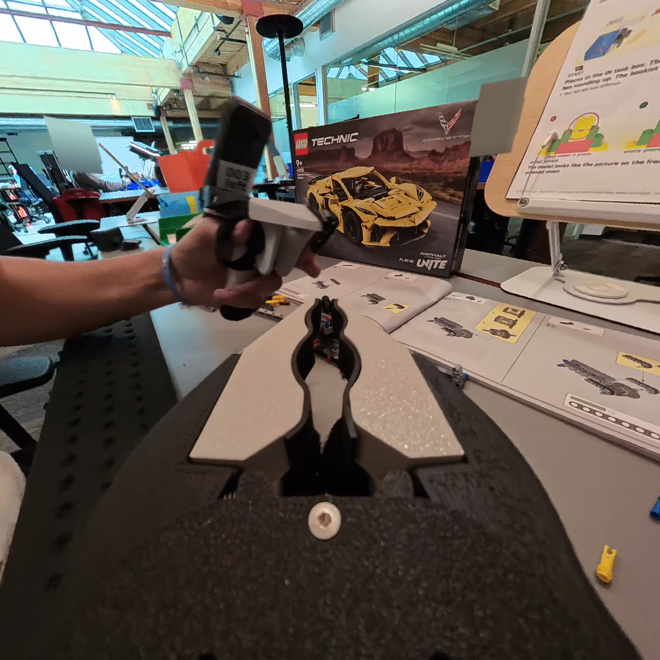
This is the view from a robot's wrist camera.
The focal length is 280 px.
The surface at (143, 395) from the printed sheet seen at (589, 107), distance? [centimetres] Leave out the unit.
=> 60.1
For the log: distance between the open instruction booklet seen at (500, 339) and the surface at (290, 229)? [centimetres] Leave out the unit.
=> 27.3
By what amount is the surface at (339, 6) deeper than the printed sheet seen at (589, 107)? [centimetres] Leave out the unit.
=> 388.9
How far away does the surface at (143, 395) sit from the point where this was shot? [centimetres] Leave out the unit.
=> 25.8
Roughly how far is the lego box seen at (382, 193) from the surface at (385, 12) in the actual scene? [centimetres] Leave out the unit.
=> 520.1
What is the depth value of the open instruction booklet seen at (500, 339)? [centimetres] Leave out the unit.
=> 33.0
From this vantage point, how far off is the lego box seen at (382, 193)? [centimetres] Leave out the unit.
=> 52.5
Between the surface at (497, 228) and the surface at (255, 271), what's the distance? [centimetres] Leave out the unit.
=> 205.9
